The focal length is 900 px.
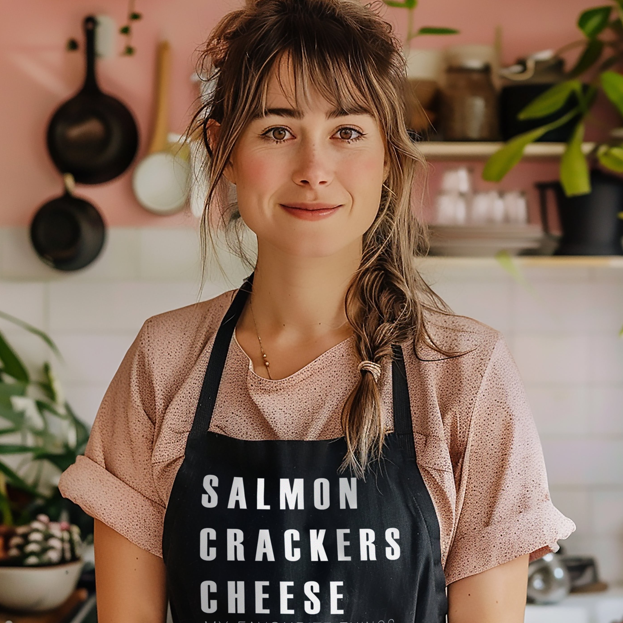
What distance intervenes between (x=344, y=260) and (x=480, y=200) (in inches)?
39.9

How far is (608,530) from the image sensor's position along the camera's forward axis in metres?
2.31

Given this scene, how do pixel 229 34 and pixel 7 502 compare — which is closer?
pixel 229 34

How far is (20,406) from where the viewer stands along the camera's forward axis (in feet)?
7.13

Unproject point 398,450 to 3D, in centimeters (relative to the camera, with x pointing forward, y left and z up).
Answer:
(110, -11, -17)

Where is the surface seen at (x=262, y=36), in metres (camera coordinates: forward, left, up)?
(1.05, 0.06, 0.32)

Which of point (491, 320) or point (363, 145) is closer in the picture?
point (363, 145)

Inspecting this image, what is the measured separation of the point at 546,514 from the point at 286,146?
52 centimetres

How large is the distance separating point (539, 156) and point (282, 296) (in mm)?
1172

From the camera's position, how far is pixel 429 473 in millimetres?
1088

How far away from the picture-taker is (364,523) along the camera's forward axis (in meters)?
1.08

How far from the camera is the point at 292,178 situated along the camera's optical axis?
103 centimetres

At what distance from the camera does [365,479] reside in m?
1.09

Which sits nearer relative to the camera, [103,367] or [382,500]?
[382,500]

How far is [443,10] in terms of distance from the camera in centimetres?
229

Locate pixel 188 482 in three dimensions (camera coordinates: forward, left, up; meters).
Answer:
(1.12, 0.15, -0.21)

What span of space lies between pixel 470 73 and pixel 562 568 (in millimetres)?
1185

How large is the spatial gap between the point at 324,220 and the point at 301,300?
0.53 ft

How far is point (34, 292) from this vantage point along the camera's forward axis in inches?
93.7

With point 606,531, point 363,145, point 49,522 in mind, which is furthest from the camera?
point 606,531

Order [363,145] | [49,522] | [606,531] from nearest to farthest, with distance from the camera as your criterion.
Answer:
[363,145] < [49,522] < [606,531]

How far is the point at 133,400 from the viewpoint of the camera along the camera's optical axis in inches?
45.4

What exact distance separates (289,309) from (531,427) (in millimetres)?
339
